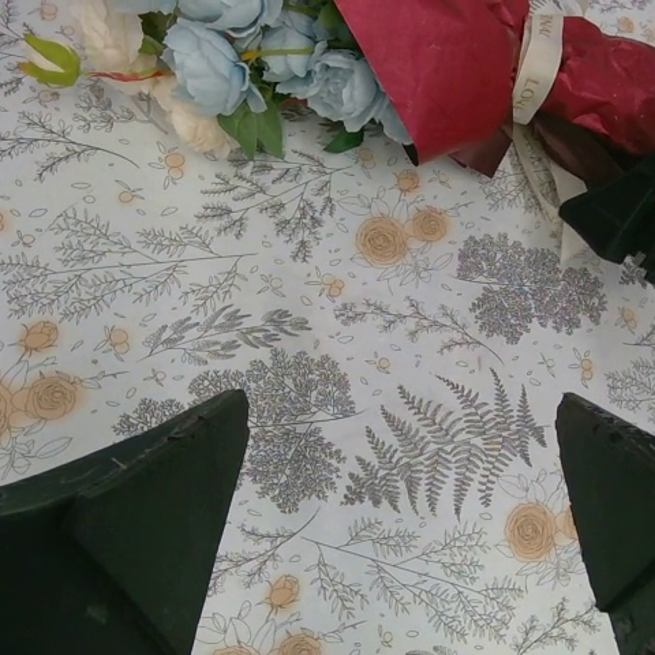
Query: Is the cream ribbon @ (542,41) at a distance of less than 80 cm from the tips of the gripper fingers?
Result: Yes
